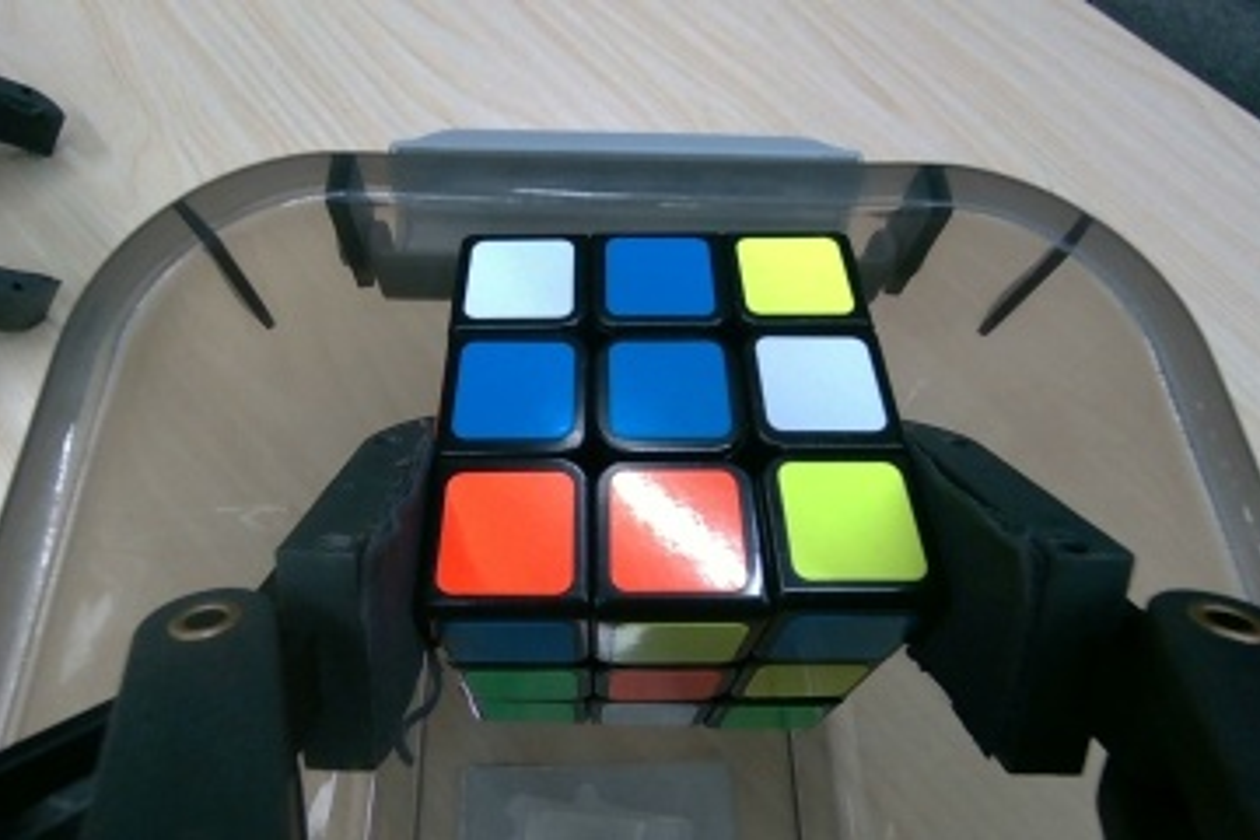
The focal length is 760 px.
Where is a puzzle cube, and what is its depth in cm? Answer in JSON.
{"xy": [666, 411], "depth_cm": 9.1}
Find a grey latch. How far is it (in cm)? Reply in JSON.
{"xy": [624, 166], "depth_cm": 11.8}
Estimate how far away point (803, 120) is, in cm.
29.5
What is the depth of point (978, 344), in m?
0.136
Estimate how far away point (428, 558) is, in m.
0.082
